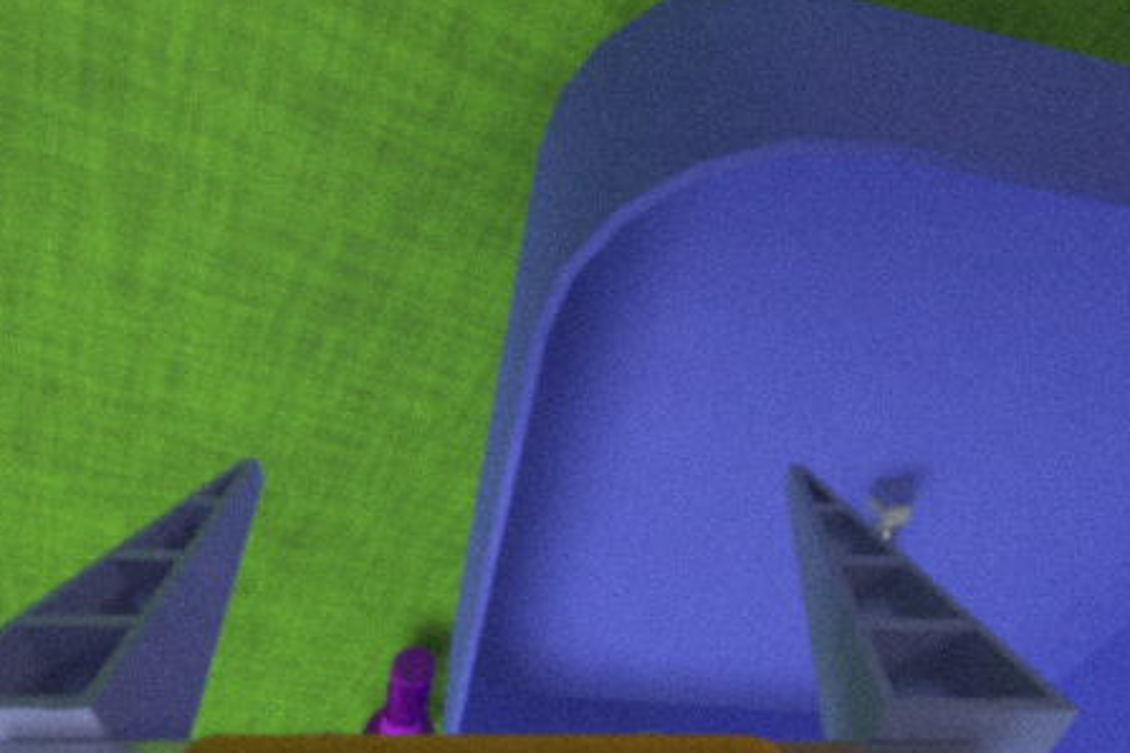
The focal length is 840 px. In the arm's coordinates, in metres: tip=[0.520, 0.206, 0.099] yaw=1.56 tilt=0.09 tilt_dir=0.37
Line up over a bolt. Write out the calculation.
Bolt: at (891, 506)
Spot straight below the gripper: (533, 243)
Error right in the picture ≈ 0.102 m
Error up in the picture ≈ -0.083 m
Picture right, in the arm's axes = (cos(yaw), sin(yaw)) = (cos(1.56), sin(1.56)) = (0.011, 1.000)
Picture up, in the arm's axes = (-sin(yaw), cos(yaw)) = (-1.000, 0.011)
Move = error right × picture right + error up × picture up = 0.102 × (0.011, 1.000) + (-0.083) × (-1.000, 0.011) = (0.084, 0.101) m
Target = tip + move = (0.520, 0.206) + (0.084, 0.101) = (0.604, 0.307) m
Distance to move = √(0.084² + 0.101²) = 0.131 m
Lined up before moving (within 0.02 m)? 0.131 ≥ 0.02, so no
